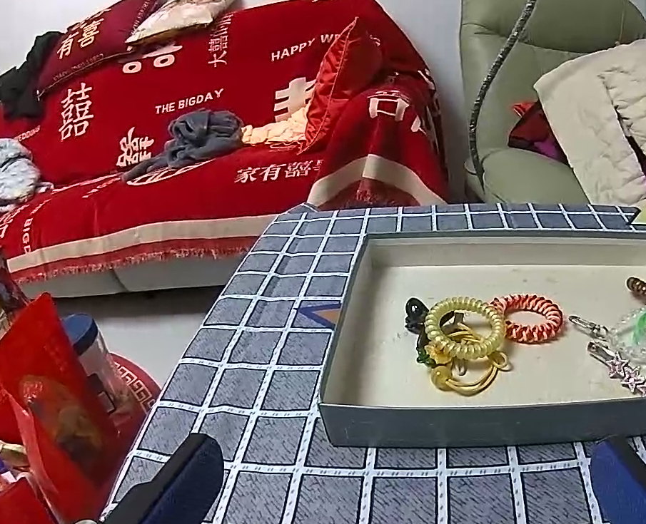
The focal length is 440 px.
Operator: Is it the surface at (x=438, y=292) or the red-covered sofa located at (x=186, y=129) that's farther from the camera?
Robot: red-covered sofa located at (x=186, y=129)
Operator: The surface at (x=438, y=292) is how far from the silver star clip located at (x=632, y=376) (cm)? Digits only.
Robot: 17.0
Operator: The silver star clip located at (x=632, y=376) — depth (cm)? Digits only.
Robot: 22.7
